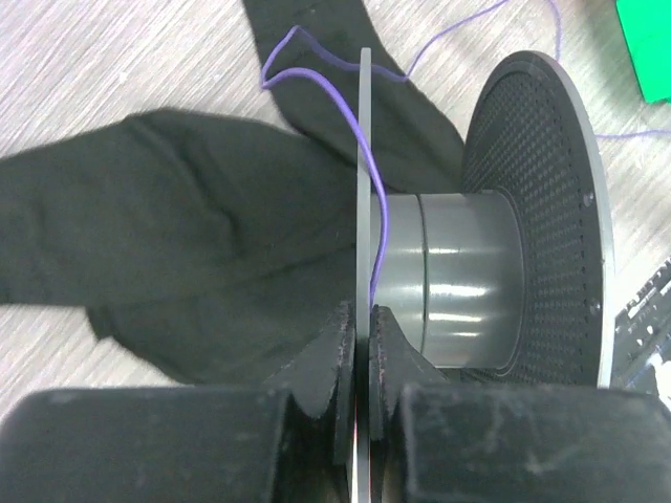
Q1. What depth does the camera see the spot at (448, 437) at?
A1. 1.2 in

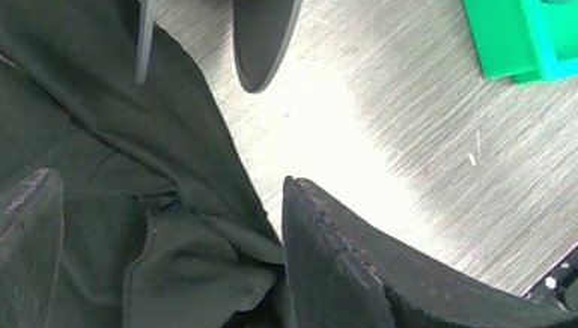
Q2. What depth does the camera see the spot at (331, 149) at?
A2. 18.2 in

